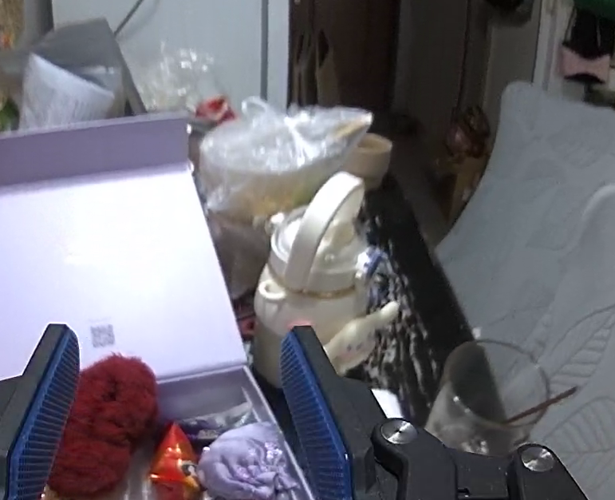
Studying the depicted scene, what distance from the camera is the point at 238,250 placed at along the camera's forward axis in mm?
515

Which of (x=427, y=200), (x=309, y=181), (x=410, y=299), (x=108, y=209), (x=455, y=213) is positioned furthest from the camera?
(x=427, y=200)

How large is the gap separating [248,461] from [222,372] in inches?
4.09

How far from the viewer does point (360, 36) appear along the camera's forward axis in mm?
3546

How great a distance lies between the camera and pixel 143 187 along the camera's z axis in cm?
45.3

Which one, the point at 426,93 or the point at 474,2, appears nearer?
the point at 474,2

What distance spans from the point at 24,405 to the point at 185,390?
308 mm

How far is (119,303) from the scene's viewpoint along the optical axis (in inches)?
15.01

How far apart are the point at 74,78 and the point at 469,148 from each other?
2.143m

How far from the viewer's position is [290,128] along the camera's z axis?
0.490m

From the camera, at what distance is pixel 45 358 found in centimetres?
9.4

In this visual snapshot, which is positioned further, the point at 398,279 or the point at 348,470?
the point at 398,279

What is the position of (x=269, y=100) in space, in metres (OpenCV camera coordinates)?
(-0.075, -0.318, 1.016)

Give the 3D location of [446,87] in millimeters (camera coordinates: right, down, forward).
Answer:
(974, -1041, 3094)

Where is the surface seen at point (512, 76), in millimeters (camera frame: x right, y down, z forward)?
(980, -744, 2025)

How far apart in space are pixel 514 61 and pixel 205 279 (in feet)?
6.743

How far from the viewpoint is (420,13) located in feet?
10.750

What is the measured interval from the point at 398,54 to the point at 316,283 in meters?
3.691

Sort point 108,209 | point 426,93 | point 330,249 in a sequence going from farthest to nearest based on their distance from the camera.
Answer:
point 426,93, point 108,209, point 330,249

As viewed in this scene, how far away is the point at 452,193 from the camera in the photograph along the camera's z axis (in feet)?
7.621

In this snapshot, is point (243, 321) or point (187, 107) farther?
point (187, 107)

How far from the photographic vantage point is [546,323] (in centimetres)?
50.9

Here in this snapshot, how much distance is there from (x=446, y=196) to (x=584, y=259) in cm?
199.9
